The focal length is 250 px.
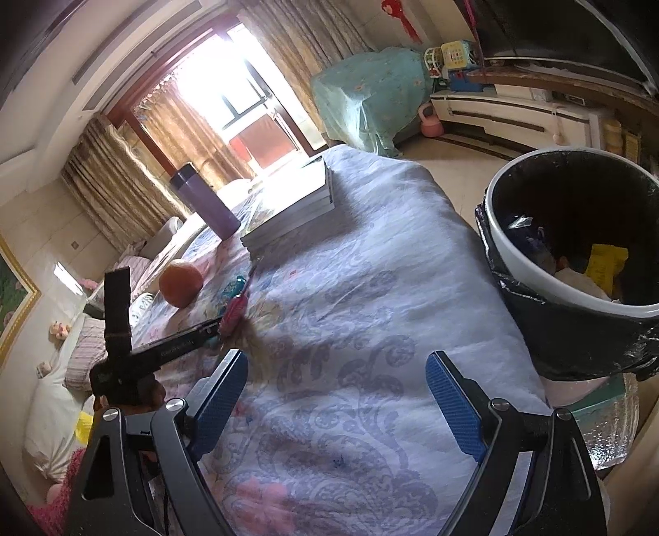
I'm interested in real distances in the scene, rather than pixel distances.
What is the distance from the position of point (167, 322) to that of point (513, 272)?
528 millimetres

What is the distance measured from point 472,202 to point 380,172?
0.791 m

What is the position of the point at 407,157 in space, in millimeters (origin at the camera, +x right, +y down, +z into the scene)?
(473, -823, 1463)

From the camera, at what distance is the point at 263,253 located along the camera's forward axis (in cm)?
35.8

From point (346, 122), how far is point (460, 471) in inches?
83.51

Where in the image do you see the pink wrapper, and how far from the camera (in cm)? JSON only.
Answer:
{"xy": [237, 309], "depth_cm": 26.1}

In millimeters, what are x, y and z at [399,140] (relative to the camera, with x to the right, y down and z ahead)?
(451, -999, 1537)

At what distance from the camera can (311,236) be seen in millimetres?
311

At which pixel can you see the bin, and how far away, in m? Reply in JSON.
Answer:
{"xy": [535, 280], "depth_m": 0.110}

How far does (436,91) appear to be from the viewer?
4.123 ft

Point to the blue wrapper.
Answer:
(232, 288)

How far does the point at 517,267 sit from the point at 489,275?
26 mm

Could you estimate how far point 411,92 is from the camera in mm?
1280

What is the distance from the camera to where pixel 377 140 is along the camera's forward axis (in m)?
1.509

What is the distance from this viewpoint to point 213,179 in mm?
3122

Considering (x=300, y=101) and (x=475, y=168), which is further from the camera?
(x=300, y=101)

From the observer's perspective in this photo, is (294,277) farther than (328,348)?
Yes

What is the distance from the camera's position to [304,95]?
1.865 metres

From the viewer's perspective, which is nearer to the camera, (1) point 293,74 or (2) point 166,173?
(1) point 293,74

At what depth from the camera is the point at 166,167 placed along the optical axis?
1.990 meters
